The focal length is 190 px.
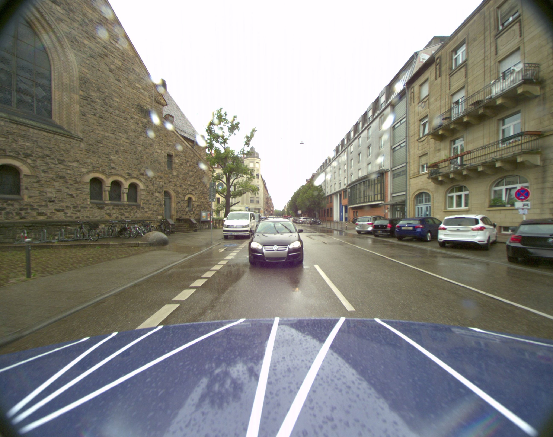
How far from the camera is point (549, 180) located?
32.3 ft

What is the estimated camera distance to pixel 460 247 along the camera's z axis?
10011 millimetres

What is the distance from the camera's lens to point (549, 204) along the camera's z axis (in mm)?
9889

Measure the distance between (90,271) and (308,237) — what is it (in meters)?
12.1

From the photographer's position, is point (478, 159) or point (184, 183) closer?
point (478, 159)

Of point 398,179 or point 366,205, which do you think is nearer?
point 398,179

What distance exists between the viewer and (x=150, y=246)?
947cm

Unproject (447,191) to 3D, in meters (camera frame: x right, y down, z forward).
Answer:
(13.92, -2.40, 15.89)

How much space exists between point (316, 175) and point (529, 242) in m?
72.0

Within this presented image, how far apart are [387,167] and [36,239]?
31532 millimetres

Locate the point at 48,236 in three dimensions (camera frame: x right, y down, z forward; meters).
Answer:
(-11.83, 0.81, 10.04)

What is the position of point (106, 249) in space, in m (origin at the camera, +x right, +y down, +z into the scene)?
(-7.62, 1.30, 8.65)

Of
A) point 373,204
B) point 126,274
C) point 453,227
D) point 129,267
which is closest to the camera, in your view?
point 126,274

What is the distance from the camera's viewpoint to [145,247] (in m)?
9.36

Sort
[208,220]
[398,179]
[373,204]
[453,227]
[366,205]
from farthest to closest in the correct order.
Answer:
[366,205], [373,204], [398,179], [208,220], [453,227]

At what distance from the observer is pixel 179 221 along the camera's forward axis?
1783 cm

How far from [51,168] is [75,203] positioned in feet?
6.60

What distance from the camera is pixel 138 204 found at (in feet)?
46.8

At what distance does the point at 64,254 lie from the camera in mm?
7732

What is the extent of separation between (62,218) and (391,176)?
30.1 m

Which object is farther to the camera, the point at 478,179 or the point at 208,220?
the point at 208,220

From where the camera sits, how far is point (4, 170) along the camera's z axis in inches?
360

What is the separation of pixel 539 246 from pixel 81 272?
13489 millimetres
